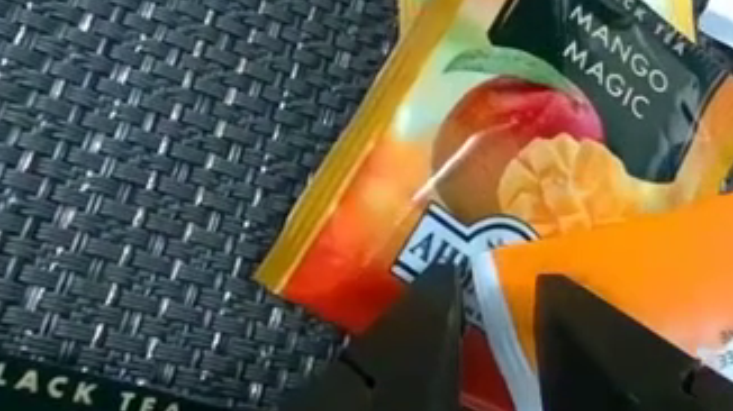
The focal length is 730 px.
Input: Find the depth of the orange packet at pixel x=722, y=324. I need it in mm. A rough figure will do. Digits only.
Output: 110
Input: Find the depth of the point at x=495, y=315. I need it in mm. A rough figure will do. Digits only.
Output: 107
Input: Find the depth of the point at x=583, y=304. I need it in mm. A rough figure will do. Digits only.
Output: 92
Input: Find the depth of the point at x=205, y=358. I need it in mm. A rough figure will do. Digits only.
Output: 99
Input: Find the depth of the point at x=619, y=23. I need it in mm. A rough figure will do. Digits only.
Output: 120
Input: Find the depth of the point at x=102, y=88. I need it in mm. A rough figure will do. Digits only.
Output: 100
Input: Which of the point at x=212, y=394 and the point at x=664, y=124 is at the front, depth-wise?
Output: point at x=212, y=394
